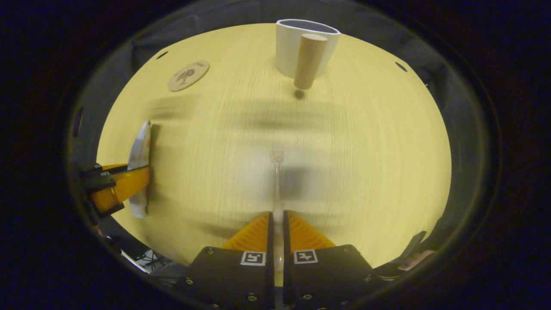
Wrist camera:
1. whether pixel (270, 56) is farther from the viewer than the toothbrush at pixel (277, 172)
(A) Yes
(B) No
A
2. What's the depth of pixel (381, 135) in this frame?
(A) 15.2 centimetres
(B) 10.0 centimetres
A
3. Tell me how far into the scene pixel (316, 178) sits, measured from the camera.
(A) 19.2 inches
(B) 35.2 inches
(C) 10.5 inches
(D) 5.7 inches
D
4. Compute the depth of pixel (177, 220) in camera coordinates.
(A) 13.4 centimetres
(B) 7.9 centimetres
A
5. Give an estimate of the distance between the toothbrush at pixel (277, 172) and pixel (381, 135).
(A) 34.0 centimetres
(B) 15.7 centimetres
B
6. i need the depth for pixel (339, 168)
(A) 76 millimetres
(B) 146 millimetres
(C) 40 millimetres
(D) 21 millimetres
B
